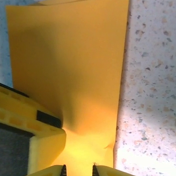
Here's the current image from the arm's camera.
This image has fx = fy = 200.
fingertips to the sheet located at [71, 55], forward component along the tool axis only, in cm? around 7.0 centimetres
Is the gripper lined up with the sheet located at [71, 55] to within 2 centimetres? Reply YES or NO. NO
